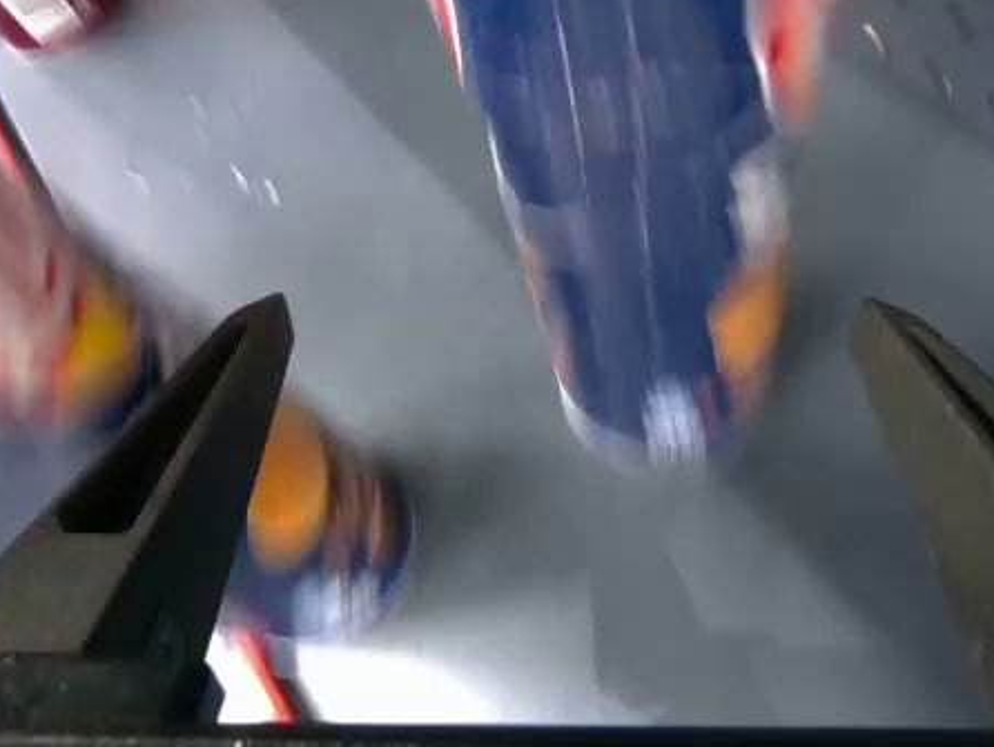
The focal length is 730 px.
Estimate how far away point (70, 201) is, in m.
0.33
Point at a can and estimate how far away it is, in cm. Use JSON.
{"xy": [324, 549], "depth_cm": 17.1}
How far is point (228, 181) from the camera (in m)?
0.32
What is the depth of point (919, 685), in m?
0.18
